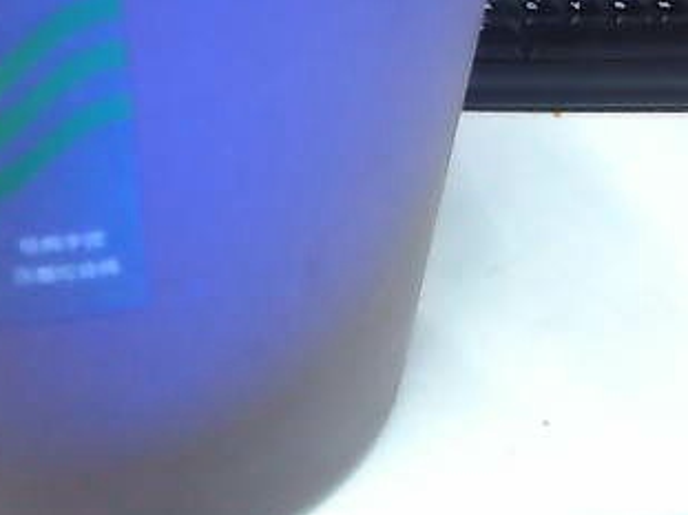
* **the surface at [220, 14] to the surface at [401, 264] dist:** 83 mm.
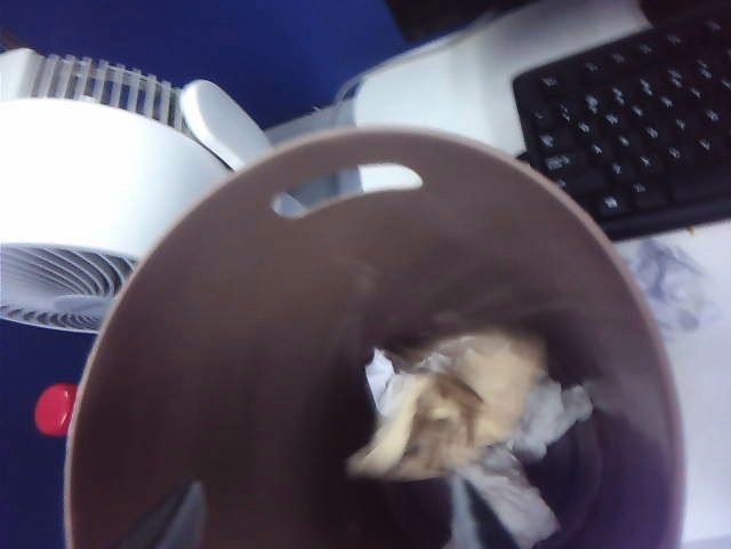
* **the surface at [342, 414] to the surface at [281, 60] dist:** 360 mm.
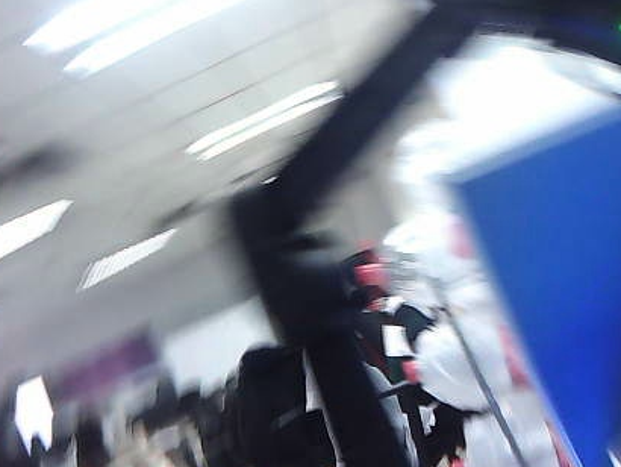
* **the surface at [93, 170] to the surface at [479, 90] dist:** 2943 mm.
